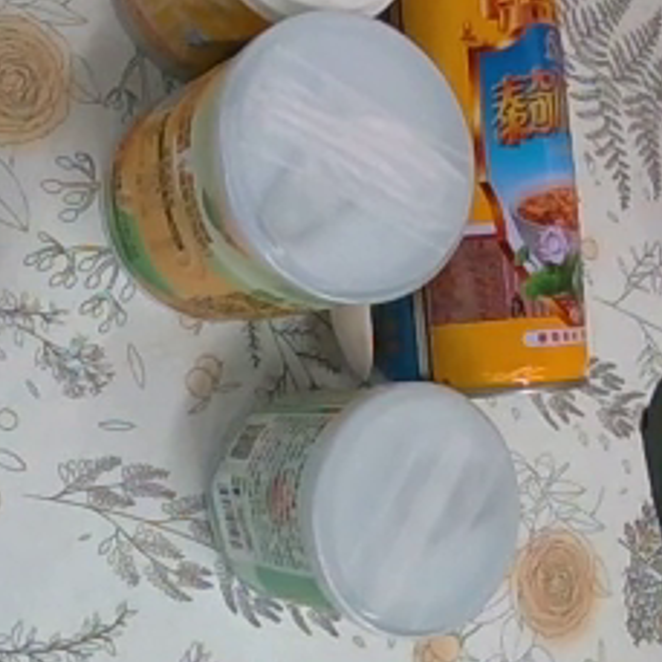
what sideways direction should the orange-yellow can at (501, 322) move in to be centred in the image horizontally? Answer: left
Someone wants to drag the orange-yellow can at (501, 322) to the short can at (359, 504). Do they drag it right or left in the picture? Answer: left
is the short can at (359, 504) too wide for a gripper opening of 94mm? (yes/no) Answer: No.
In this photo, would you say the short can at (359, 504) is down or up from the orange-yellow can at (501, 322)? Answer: down
